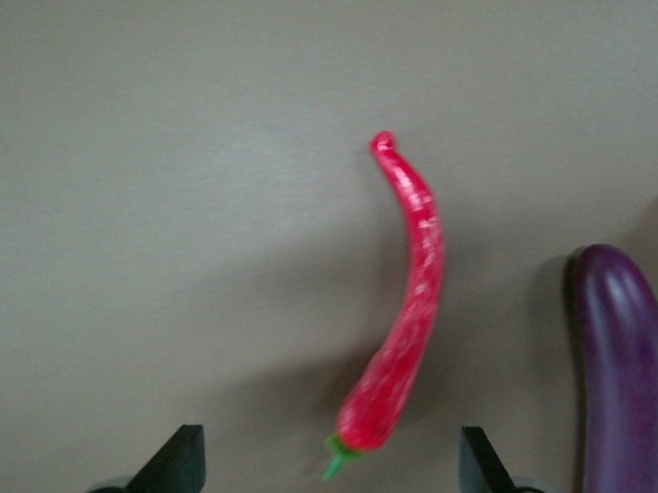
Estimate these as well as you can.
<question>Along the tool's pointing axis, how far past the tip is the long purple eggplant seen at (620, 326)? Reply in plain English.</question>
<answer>5.0 centimeters along the approach axis.</answer>
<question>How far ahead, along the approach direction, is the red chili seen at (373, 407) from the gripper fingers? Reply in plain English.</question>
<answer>Still 4.3 centimeters.</answer>
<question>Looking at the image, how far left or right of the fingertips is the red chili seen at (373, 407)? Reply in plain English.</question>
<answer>Around 1.6 centimeters to the right.</answer>
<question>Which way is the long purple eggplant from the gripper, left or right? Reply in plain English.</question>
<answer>That's right.</answer>
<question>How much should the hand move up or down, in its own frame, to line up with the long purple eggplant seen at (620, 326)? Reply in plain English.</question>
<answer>Go 3.1 centimeters up.</answer>
